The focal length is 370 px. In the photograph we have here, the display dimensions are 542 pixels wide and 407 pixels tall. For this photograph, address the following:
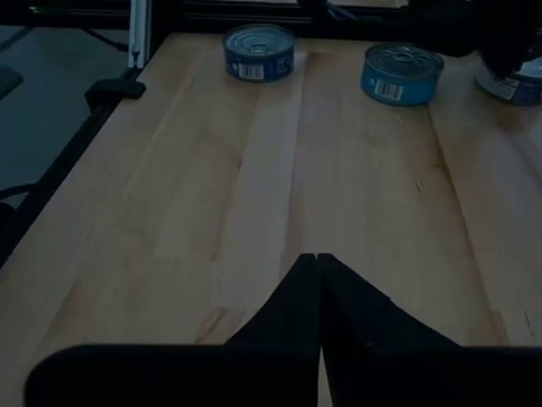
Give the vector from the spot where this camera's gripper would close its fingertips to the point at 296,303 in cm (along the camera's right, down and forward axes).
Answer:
(-0.9, 0.1, -3.6)

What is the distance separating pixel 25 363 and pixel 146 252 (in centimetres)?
9.3

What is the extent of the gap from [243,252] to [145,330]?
3.20 inches

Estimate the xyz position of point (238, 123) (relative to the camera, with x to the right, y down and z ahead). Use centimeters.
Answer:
(-3.3, -8.1, 37.4)

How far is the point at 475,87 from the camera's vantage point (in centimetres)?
42.0

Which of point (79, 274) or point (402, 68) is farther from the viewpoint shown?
point (402, 68)

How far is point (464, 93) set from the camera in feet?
1.35

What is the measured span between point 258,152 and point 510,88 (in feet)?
0.94

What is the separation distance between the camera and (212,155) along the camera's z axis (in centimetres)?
34.0

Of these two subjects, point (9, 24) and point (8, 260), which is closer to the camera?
point (8, 260)

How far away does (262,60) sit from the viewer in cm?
41.3

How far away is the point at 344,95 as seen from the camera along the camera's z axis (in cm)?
41.1

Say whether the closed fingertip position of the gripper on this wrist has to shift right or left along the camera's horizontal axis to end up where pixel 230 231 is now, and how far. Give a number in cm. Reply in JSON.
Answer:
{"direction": "left", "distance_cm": 4.4}

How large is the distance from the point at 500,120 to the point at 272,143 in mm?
242

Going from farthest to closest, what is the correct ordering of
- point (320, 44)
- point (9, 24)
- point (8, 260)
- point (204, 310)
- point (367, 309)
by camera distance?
1. point (9, 24)
2. point (320, 44)
3. point (8, 260)
4. point (204, 310)
5. point (367, 309)

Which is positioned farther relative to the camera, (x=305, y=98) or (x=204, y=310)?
(x=305, y=98)

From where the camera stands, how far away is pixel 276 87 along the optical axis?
1.390 feet

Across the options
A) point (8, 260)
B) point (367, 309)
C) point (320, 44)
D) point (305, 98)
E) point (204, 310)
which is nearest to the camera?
point (367, 309)

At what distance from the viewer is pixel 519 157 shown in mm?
333

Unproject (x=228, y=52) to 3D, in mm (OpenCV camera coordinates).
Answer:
(-49, -174, 424)

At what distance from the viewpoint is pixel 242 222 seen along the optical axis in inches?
11.20

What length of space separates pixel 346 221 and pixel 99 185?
0.21 m

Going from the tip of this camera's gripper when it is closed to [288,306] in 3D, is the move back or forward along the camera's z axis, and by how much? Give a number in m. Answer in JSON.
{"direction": "back", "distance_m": 0.038}

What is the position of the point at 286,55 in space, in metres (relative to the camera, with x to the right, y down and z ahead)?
(0.018, -0.170, 0.424)

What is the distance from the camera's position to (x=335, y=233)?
275mm

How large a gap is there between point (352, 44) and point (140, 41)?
279 millimetres

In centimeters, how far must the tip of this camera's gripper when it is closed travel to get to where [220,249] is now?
16.6
